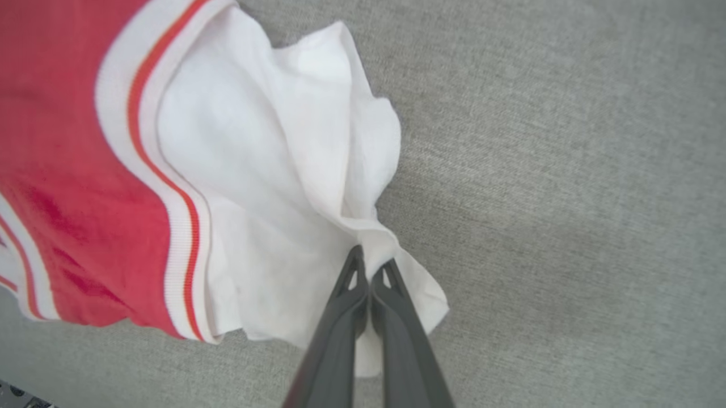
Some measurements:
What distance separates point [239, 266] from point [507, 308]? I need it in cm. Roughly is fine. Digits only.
11
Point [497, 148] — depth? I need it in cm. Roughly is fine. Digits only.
11
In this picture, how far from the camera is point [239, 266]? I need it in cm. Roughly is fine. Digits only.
11
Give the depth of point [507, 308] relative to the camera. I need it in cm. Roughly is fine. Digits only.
12
